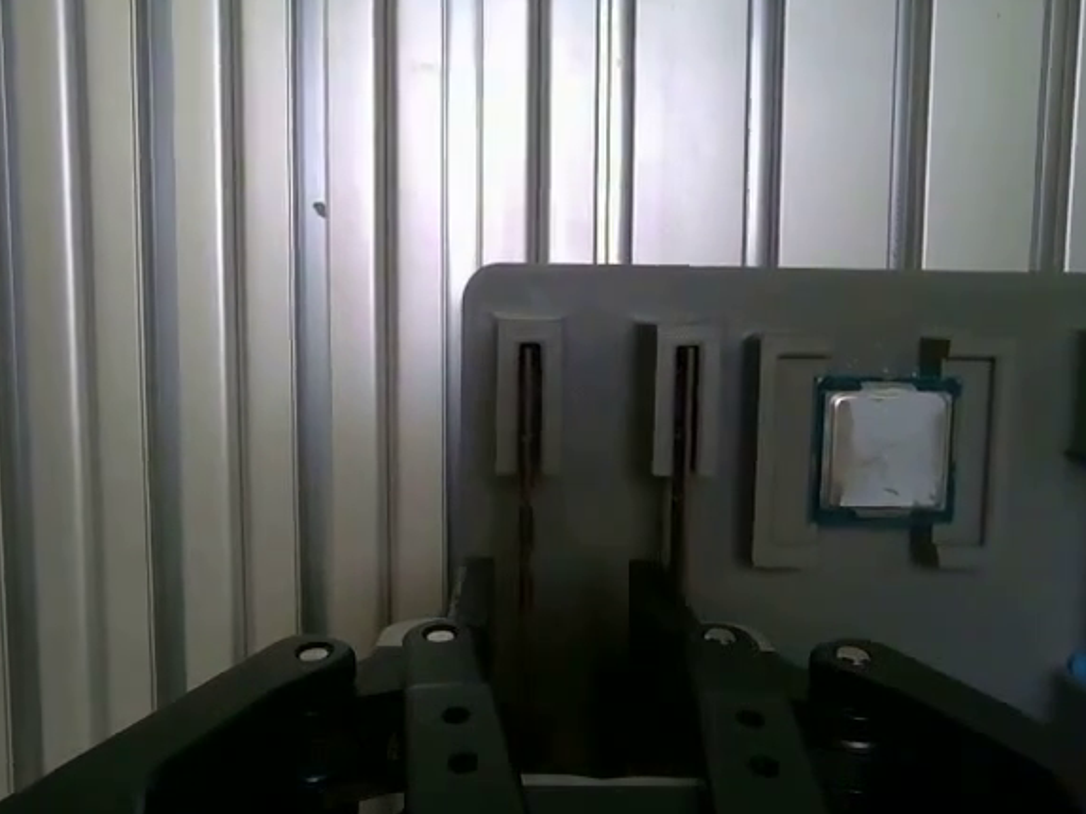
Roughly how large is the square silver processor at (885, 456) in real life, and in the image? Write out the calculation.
Physical span ~ 3.2 cm
Edges: (882, 513), (889, 384)
Span in the image = sqrt((889 - 882)**2 + (513 - 384)**2) = 129 px
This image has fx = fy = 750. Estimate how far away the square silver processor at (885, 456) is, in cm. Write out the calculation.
Distance = focal length * physical span / span in the image = 750 * 3.2 / 129 = 18.6 cm
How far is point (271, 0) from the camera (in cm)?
19.0
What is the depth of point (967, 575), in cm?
19.6
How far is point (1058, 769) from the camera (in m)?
0.080
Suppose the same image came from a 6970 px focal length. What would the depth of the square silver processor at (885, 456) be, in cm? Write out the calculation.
Distance = focal length * physical span / span in the image = 6970 * 3.2 / 129 = 172.9 cm
